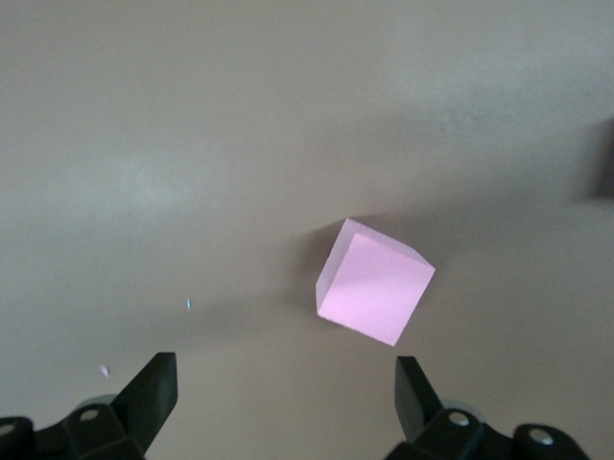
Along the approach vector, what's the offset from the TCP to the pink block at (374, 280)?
approx. 81 millimetres
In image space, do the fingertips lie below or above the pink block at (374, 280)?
below
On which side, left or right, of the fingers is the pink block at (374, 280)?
right
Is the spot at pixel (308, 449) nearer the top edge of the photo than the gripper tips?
no
